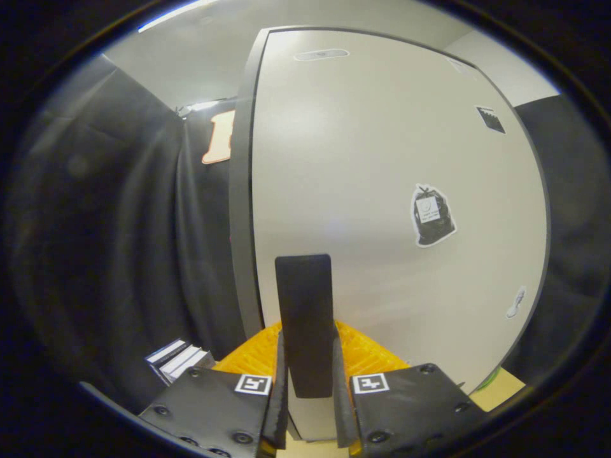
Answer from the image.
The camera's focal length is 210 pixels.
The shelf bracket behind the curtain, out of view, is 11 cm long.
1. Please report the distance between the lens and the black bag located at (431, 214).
135 mm
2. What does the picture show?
A gripper with orange-yellow fingers is at a dark vertical handle on a large white door with stickers, with black curtains on either side.
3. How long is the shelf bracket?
11 cm
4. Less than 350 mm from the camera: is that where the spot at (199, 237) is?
no
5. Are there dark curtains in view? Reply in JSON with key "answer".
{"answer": "yes"}
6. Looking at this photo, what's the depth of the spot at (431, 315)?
136 mm
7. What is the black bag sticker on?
It is on the white door panel.
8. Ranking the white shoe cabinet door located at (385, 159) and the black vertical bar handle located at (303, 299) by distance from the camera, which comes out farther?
the white shoe cabinet door
